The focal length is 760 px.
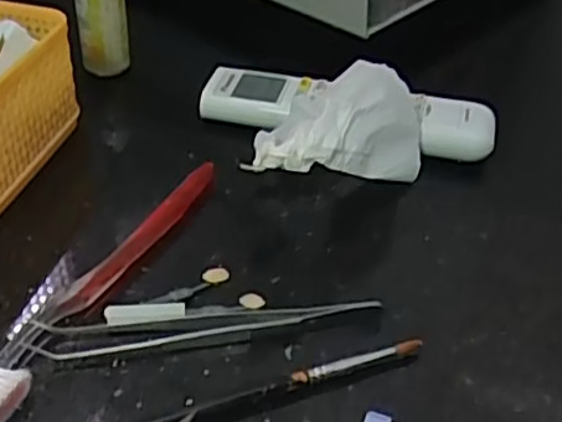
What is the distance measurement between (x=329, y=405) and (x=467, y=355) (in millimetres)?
64

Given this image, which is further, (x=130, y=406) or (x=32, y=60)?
(x=32, y=60)

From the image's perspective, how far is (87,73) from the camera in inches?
20.12

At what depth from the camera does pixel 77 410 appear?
0.924ft

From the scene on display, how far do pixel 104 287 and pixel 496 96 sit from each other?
1.677ft

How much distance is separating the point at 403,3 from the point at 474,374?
1.051 feet

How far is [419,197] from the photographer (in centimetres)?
40.9

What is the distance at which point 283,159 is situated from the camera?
1.272ft

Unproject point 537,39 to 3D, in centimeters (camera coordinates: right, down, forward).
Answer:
(25.2, -16.8, 75.8)

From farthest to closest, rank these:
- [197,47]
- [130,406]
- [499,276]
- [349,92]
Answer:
[197,47], [349,92], [499,276], [130,406]

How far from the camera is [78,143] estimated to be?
55.5 centimetres

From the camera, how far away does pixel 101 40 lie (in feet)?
1.629

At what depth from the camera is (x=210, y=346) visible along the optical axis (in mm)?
307

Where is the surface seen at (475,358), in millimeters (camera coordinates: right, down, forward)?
(80, 60, 312)

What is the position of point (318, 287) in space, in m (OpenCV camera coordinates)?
(0.017, 0.034, 0.338)

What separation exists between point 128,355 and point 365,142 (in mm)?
181

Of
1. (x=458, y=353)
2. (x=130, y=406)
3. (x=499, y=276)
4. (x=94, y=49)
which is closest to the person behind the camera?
(x=130, y=406)

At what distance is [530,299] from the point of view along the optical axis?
33.8 centimetres

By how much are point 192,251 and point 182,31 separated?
0.323 m

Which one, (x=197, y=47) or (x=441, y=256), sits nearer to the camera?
(x=441, y=256)

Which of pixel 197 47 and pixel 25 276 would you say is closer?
pixel 25 276

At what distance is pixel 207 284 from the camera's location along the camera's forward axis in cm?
33.2

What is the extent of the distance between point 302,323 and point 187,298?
0.168 feet
